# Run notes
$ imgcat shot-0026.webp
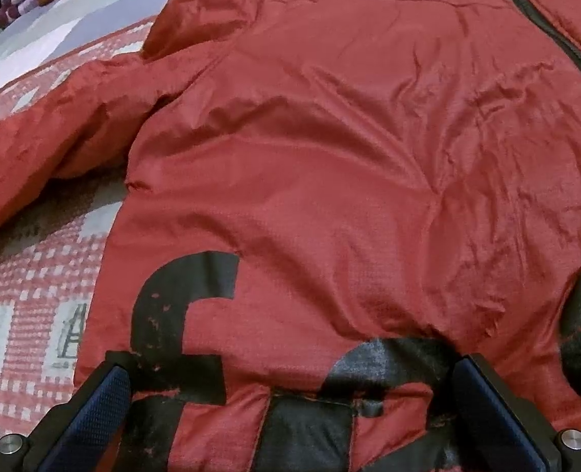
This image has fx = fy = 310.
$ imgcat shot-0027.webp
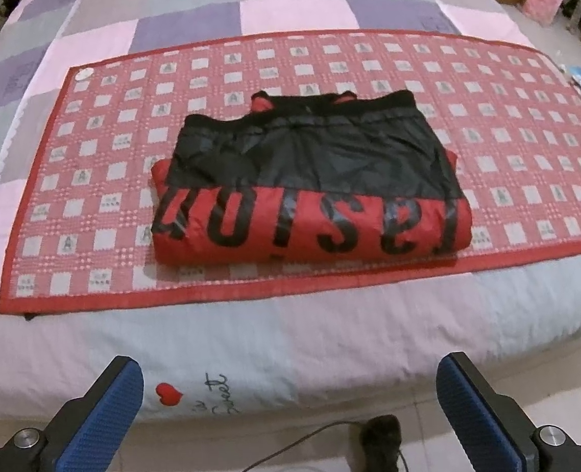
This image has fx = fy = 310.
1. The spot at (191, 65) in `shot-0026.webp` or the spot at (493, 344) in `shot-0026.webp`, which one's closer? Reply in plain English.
The spot at (493, 344) in `shot-0026.webp` is in front.
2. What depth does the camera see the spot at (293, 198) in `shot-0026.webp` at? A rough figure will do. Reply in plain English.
110 mm.
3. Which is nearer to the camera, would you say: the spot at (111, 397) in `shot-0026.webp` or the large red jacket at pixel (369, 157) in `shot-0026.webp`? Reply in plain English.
The spot at (111, 397) in `shot-0026.webp`, it seems.
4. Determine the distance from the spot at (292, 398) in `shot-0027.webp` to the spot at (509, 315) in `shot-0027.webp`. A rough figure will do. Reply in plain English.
~337 mm
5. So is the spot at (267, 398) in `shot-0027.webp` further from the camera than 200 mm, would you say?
yep
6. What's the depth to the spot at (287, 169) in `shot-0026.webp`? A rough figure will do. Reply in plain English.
That's 118 mm.
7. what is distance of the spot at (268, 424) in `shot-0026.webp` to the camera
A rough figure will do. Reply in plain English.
Close to 81 mm.
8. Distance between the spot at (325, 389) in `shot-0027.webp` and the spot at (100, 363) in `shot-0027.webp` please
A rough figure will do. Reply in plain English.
Around 322 mm, point to point.
